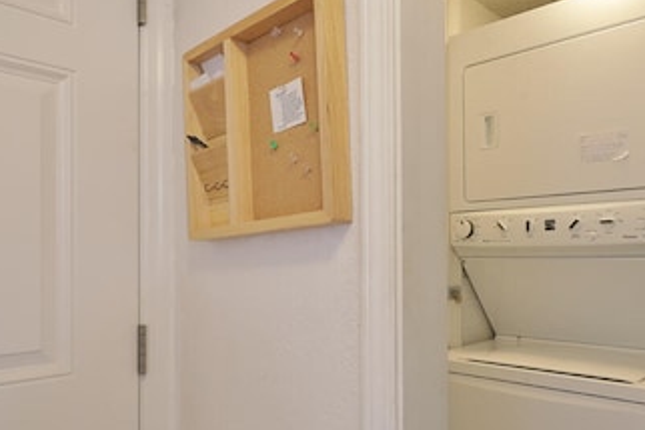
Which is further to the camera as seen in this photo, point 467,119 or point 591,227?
point 467,119

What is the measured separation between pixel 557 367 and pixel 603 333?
1.08ft

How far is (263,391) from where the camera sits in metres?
1.02

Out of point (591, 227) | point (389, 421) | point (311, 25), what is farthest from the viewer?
point (591, 227)

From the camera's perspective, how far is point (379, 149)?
816mm

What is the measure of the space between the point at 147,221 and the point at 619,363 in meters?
1.49

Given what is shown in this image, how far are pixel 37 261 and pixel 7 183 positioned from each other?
0.54 feet

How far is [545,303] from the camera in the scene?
1794mm

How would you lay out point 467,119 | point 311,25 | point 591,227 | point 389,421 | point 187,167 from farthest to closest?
point 467,119 > point 591,227 > point 187,167 > point 311,25 > point 389,421

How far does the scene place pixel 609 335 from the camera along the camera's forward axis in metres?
1.65

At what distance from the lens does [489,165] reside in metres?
1.82

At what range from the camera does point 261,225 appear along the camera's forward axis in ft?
3.23

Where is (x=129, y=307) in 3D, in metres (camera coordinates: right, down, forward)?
(-0.44, 0.23, 1.26)

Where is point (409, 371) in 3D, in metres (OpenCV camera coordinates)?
(0.15, 0.26, 0.79)

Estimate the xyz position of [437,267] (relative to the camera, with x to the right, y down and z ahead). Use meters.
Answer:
(0.21, 0.09, 0.86)

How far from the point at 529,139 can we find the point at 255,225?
1.15 metres

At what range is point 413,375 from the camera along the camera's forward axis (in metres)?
0.79

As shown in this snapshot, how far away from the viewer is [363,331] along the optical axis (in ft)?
2.67

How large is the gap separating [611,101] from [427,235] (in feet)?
3.54

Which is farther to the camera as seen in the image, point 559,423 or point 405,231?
point 559,423

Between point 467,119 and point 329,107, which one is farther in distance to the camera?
point 467,119

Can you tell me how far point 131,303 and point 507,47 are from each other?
1.50 m

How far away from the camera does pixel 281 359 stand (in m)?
0.98
